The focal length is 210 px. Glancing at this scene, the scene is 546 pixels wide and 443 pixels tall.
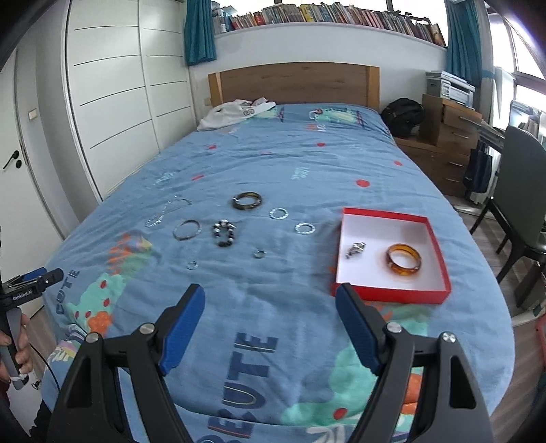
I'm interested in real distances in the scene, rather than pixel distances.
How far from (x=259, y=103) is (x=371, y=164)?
1106mm

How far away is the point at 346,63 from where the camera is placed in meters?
1.258

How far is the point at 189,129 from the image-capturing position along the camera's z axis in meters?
1.859

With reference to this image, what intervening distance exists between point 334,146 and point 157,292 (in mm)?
870

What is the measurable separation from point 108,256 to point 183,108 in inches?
72.18

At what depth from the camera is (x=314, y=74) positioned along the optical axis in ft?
4.585

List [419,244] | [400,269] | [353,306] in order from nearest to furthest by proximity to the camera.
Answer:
1. [353,306]
2. [400,269]
3. [419,244]

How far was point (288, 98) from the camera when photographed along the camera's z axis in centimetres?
158.6

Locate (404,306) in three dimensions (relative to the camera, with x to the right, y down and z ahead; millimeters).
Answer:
(213, 123, 265)

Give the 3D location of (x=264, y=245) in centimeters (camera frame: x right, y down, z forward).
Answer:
(-1.1, 3.1, 40.9)

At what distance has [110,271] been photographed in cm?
39.2

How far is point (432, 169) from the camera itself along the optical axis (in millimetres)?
1313

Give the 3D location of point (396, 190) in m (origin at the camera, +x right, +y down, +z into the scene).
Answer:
(0.381, -0.117, 0.539)

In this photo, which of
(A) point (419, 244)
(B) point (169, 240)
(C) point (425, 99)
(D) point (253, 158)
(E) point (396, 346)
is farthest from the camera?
(C) point (425, 99)

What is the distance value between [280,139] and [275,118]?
19.56 inches

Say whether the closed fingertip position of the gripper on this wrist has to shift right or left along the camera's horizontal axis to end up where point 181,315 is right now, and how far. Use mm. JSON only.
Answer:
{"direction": "left", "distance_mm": 40}

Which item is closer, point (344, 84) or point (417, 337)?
point (417, 337)

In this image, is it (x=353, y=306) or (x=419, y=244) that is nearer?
(x=353, y=306)

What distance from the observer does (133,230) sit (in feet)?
1.630

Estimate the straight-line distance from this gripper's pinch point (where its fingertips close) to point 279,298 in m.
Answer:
0.201

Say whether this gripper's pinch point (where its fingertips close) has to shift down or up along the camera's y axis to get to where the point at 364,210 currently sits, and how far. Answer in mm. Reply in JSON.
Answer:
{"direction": "up", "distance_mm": 77}

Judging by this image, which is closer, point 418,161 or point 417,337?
point 417,337

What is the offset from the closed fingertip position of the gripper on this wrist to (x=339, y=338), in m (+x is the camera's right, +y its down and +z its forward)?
(0.096, 0.117, 0.124)

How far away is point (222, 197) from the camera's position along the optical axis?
1.866ft

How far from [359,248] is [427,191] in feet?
1.355

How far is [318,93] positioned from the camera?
4.894 feet

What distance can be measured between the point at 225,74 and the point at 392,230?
6.495ft
